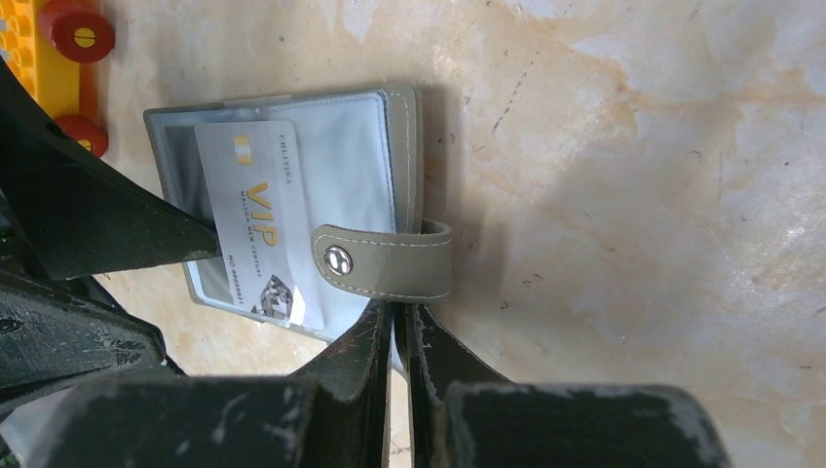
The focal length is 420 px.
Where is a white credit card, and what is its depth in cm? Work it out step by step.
Location: (247, 150)
Edges: (243, 123), (277, 320)
Size in the image = √((277 − 243)² + (320 − 123)²) = 200 px
Real size ≈ 8.5 cm
Depth = focal length × real size ÷ size in the image = 420 × 8.5 ÷ 200 = 17.9 cm
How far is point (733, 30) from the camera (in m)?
0.088
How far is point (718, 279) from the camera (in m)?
0.102
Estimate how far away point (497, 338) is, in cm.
14.1
